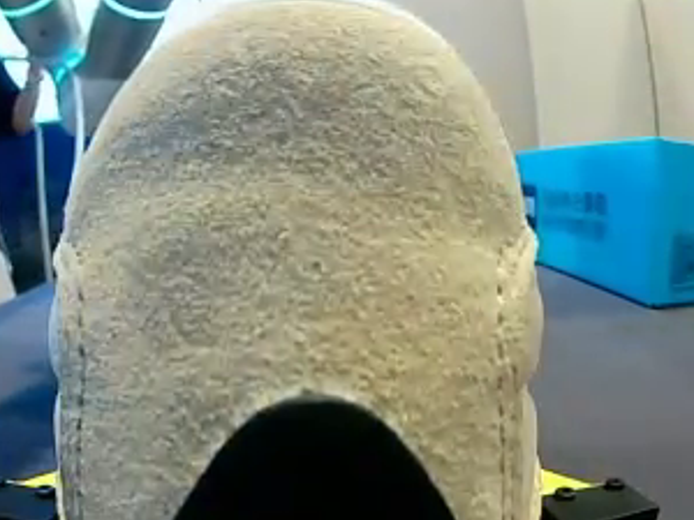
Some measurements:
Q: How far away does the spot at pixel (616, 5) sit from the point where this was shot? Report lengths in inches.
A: 70 in
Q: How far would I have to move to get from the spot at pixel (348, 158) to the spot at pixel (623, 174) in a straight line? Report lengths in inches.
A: 16 in
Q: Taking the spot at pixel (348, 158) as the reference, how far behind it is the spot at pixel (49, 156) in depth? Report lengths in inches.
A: 61 in
